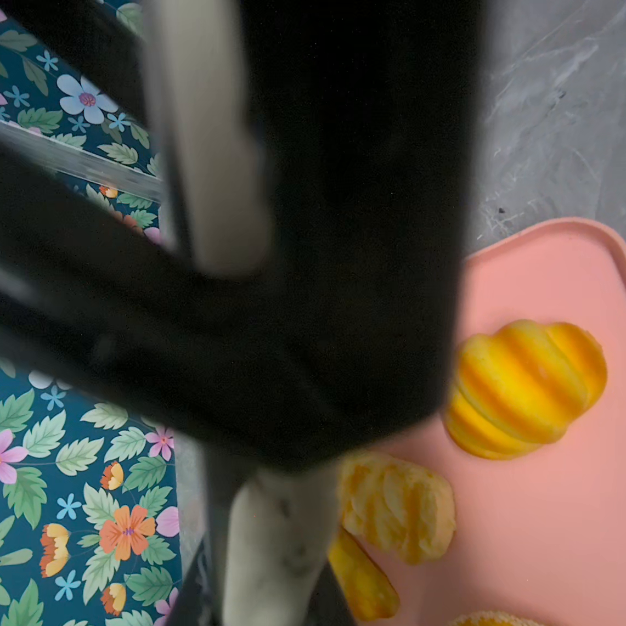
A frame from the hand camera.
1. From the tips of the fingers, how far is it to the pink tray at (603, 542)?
It's 8.7 inches.
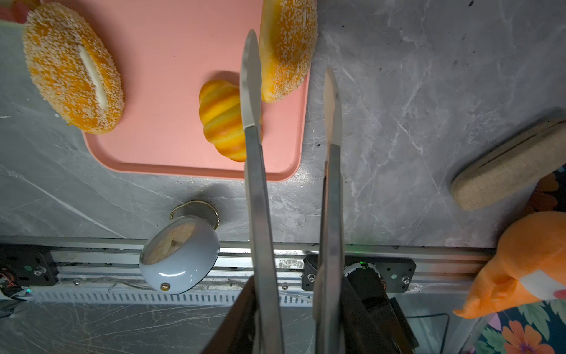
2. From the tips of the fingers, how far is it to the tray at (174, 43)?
It's 10.1 inches.
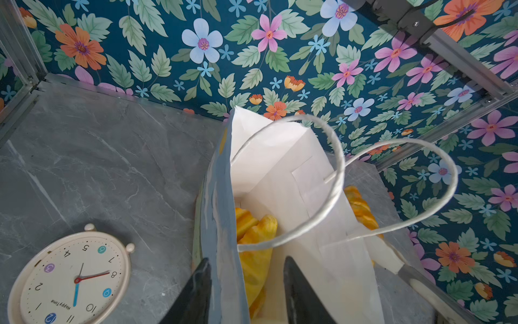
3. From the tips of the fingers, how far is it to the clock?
It's 12.2 inches.
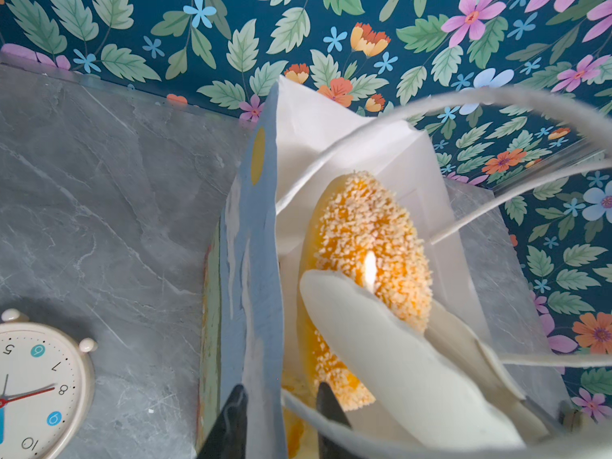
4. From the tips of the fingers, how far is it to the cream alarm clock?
It's 11.2 inches.
